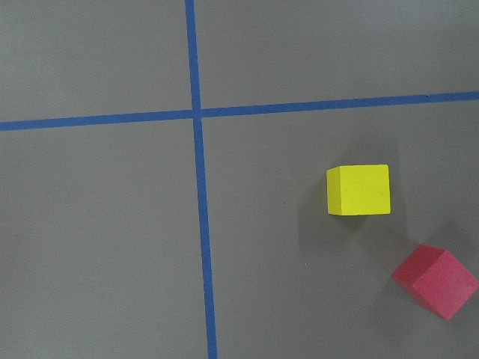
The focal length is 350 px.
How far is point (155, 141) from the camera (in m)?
0.389
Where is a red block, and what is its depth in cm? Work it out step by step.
Position in the image: (435, 278)
Opposite edges: (417, 300), (456, 259)
Apparent span = sqrt((456 - 417)**2 + (300 - 259)**2) = 57 px
True span ~ 5.7 cm
Depth = focal length * true span / apparent span = 350 * 5.7 / 57 = 35.0 cm
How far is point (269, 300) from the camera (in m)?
0.383
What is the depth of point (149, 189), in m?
0.386
